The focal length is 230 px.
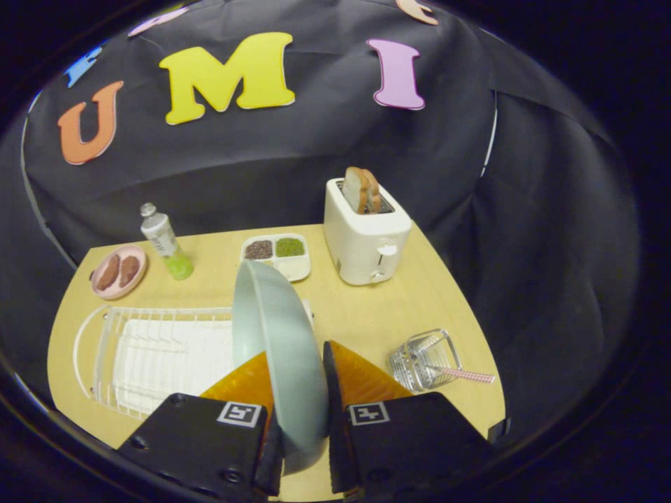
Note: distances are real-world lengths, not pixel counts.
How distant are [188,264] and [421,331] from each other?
0.54m

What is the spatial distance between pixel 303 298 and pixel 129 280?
0.45m

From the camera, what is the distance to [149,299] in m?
0.37

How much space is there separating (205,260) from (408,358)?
0.51m

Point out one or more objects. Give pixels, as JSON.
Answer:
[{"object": "pink checked handle", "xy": [463, 375]}, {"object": "clear wire basket", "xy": [423, 360]}, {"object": "pale grey-green round plate", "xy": [275, 349]}, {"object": "white wire dish rack", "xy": [156, 356]}]

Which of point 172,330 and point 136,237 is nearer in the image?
point 172,330

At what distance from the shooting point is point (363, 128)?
1.661 feet

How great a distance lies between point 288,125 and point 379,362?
0.62 metres

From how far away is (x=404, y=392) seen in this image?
0.243 ft

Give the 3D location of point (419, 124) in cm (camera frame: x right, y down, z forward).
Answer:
(25.9, -42.5, 52.5)

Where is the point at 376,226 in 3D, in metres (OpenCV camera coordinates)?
(0.074, -0.051, 0.400)

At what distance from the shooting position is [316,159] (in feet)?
1.82

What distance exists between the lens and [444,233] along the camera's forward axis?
92.0 centimetres

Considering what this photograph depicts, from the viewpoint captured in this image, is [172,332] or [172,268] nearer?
[172,332]

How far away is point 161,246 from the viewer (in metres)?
0.36

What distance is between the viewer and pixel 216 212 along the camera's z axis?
1.936ft

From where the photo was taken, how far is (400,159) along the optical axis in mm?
604

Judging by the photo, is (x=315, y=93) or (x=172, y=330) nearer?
(x=172, y=330)
